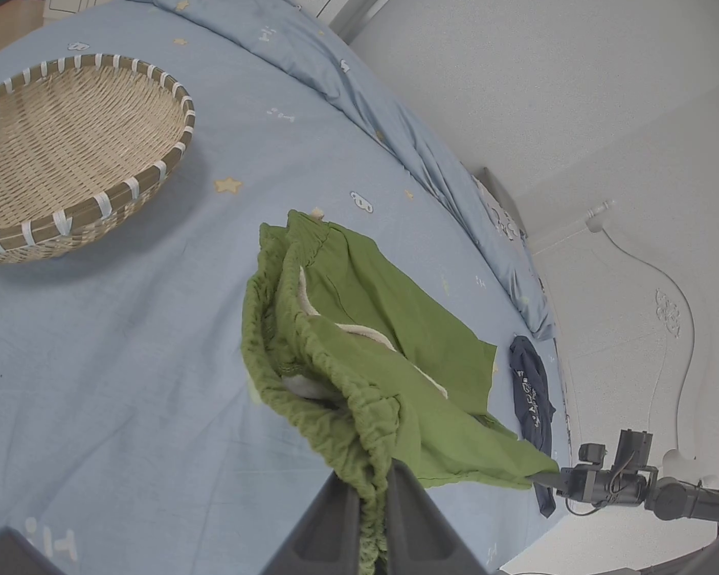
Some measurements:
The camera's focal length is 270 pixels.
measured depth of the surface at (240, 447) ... 194 mm.
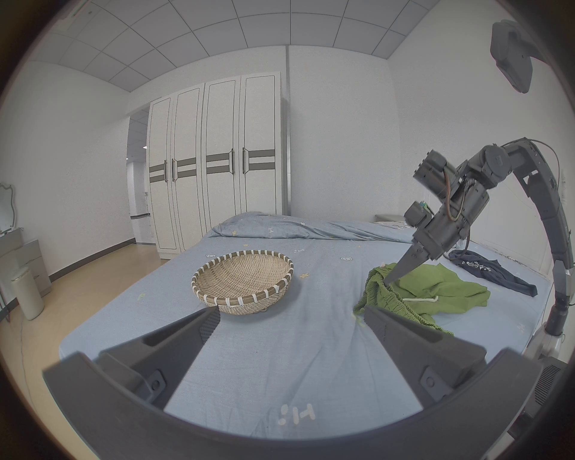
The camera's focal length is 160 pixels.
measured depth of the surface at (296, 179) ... 1856 mm.
